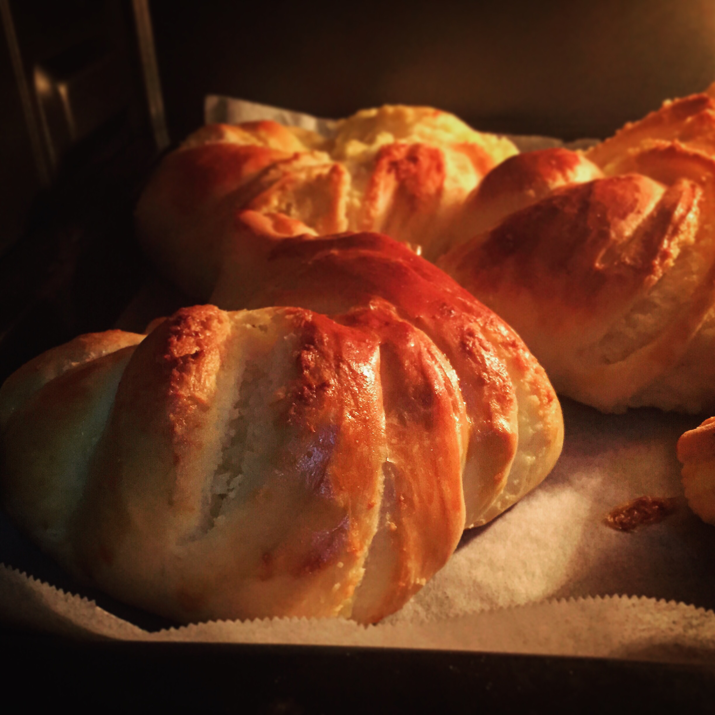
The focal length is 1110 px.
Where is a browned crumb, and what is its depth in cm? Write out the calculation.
Pixel: (641, 513)
Opposite edges: (604, 523), (676, 502)
Size in the image = √((676 − 604)² + (523 − 502)²) = 75 px
Physical size ≈ 1.4 cm
Depth = focal length × physical size / size in the image = 1110 × 1.4 / 75 = 20.7 cm
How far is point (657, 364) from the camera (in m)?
0.224
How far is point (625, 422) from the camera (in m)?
0.231
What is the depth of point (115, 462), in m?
0.180
